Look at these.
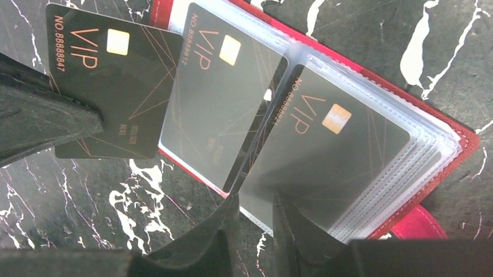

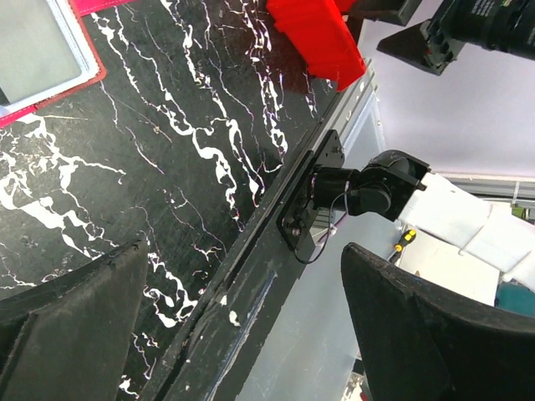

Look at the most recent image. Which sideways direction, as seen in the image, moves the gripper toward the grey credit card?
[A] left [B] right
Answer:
A
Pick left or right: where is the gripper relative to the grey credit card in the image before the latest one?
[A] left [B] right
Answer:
A
